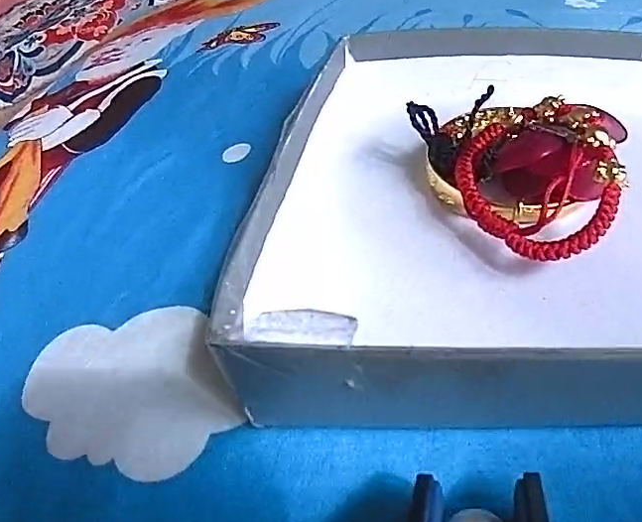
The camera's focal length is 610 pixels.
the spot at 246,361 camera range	134 mm
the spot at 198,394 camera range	167 mm
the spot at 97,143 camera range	303 mm
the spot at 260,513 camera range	136 mm
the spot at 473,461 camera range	133 mm
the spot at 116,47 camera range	400 mm
